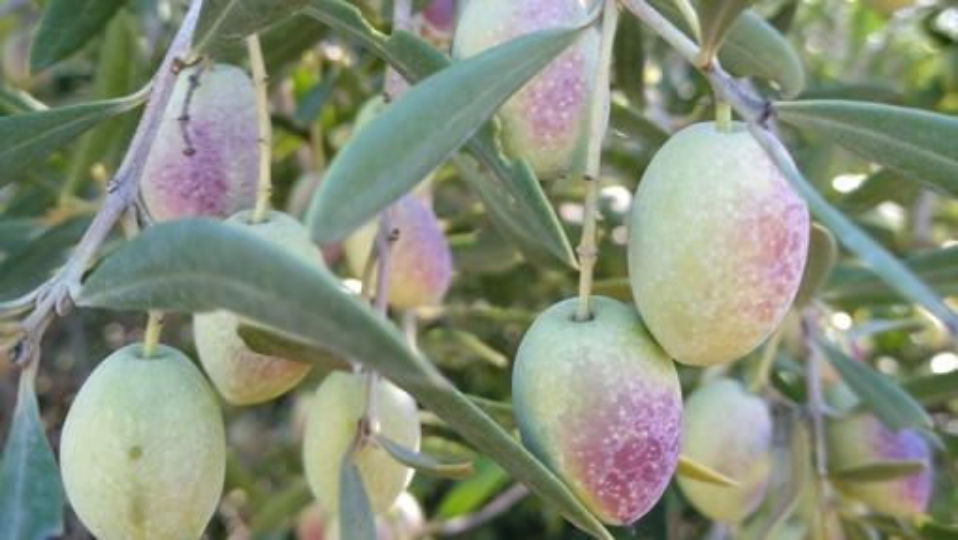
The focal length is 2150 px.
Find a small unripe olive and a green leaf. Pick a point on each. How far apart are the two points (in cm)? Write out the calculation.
Small unripe olive: at (714, 245), depth ~ 20.7 cm
Green leaf: at (424, 130), depth ~ 20.2 cm
Offset across the image ~ 3.0 cm
Depth offset = 20.7 - 20.2 = 0.5 cm
Distance = sqrt(offset across the image**2 + depth offset**2) = sqrt(3.0**2 + 0.5**2) = 3.0 cm
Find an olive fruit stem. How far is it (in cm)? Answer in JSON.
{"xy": [264, 128], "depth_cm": 24.7}
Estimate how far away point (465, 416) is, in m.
0.214
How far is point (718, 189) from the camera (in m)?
0.207
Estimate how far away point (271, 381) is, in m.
0.242
